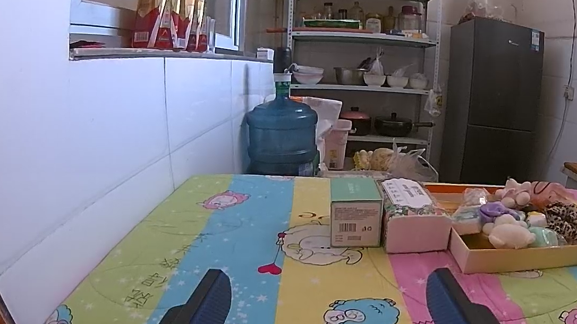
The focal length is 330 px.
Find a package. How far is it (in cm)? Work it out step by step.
Pixel: (356, 197)
Endpoints: (330, 211), (382, 211)
Size in the image = 382 - 330 = 52 px
Physical size ≈ 6.5 cm
Depth = focal length × physical size / size in the image = 330 × 6.5 / 52 = 41.2 cm
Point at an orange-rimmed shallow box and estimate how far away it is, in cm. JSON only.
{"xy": [474, 253], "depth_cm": 34.9}
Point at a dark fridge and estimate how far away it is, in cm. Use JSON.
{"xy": [494, 59], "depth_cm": 178.5}
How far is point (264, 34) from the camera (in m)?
1.978
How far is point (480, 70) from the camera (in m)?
1.829
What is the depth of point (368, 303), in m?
0.317
